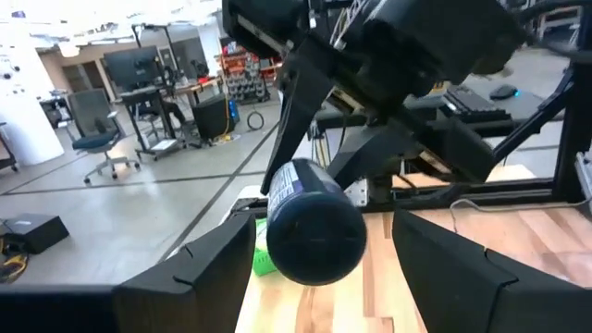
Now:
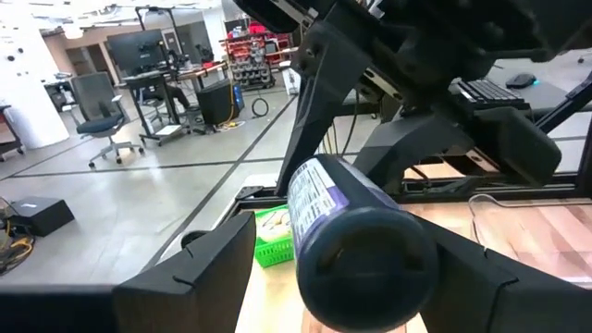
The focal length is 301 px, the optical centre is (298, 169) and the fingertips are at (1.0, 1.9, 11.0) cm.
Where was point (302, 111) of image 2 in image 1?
[283, 124]
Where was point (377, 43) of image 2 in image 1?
[342, 68]
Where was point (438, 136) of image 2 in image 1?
[395, 142]
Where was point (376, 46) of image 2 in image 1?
[341, 71]
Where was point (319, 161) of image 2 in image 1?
[293, 163]
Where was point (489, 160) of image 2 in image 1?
[443, 163]
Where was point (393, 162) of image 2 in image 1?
[358, 164]
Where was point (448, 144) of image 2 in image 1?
[403, 149]
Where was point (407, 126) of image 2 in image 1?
[369, 134]
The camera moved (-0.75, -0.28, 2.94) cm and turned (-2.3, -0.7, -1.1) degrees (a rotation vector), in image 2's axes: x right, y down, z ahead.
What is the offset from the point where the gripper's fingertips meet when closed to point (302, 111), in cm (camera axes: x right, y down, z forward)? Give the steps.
Match in image 1: (283, 124)
Lens distortion: small, but there's too little parallax to triangulate reliably
Depth ≈ 15.4 cm
Right of the camera = (x - centre x) * depth / focal length = (302 - 298) * 15.4 / 301 = 0.2 cm
Down from the camera = (y - centre y) * depth / focal length = (111 - 169) * 15.4 / 301 = -3.0 cm
Offset = (right, down, depth) - fingertips = (0.2, -3.0, 15.4) - (1.0, 1.9, 11.0) = (-0.8, -4.9, 4.4) cm
Is that point where the fingertips would close? no
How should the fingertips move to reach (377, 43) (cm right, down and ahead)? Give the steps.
Match in image 1: (342, 68)
Lens distortion: small
Corrected for the turn = (342, 68) rotated by (2.3, 0.7, 1.1) degrees = (349, 55)
Parallax in x = 349 - 377 = -28 px
Pixels from centre = 349 - 298 = 51 px
Depth = (focal length * move right - pixels from centre * move ahead) / parallax = (301 * (-0.75) - 51 * 2.94) / (-28) = (-225.75 - 149.94) / (-28) = -375.69 / (-28) = 13.4 cm
Right of the camera = (x - centre x) * depth / focal length = (377 - 298) * 13.4 / 301 = 3.5 cm
Down from the camera = (y - centre y) * depth / focal length = (43 - 169) * 13.4 / 301 = -5.6 cm
Offset = (right, down, depth) - fingertips = (3.5, -5.6, 13.4) - (1.0, 1.9, 11.0) = (2.5, -7.5, 2.4) cm
Is that point where the fingertips would close? no
